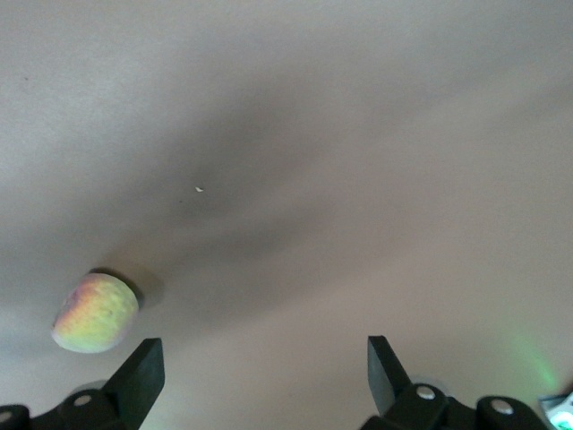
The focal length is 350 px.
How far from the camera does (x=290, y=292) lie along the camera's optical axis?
0.38 m

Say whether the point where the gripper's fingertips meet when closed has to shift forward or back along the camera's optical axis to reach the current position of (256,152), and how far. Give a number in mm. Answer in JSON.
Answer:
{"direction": "forward", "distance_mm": 126}

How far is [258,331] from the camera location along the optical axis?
417 millimetres

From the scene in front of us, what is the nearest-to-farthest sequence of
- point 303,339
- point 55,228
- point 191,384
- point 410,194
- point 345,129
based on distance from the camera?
point 345,129, point 410,194, point 55,228, point 303,339, point 191,384

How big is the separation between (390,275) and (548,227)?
151mm

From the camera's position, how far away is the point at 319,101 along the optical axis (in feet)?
0.87

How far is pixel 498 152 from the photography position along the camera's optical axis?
0.28 meters

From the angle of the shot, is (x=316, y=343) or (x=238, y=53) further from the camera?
(x=316, y=343)

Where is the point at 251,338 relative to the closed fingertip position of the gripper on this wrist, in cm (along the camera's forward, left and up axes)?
(26.0, 3.5, -8.9)

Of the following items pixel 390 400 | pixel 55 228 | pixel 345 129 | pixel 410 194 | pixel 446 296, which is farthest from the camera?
pixel 446 296

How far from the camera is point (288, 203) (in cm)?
31.6

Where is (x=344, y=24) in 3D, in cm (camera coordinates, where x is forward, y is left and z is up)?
(23.6, -3.8, 13.2)

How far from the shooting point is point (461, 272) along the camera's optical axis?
0.35 m

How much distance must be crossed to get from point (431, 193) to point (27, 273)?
1.395 ft

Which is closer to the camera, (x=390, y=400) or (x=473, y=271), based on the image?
(x=390, y=400)

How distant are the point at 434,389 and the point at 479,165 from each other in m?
0.24

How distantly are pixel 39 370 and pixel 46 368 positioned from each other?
0.037ft

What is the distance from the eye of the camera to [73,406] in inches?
3.93

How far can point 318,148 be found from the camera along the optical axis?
0.939 feet

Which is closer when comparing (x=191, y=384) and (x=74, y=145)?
(x=74, y=145)

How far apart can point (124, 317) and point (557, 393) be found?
55.7cm

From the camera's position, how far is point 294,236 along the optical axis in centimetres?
33.7

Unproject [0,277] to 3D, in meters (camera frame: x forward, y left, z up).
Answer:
(0.378, 0.317, -0.067)

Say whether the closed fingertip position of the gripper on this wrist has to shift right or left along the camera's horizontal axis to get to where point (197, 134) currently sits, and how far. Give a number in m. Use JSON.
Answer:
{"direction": "left", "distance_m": 0.064}

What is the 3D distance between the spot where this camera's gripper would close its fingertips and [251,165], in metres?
0.17

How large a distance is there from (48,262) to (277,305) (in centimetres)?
24.8

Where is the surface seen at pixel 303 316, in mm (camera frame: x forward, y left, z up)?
(399, -16, -115)
